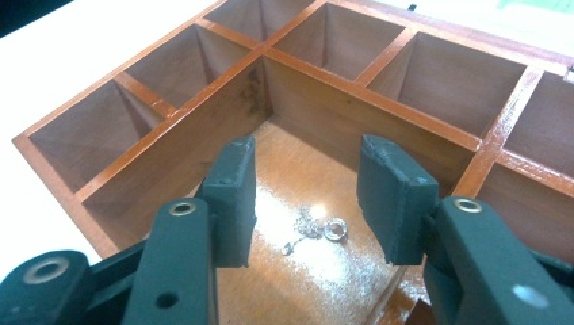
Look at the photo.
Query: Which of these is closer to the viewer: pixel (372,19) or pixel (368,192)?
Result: pixel (368,192)
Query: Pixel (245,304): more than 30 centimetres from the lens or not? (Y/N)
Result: N.
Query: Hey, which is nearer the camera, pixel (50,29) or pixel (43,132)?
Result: pixel (43,132)
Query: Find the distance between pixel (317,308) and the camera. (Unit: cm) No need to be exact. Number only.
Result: 14
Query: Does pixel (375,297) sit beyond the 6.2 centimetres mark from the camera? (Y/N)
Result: Y.
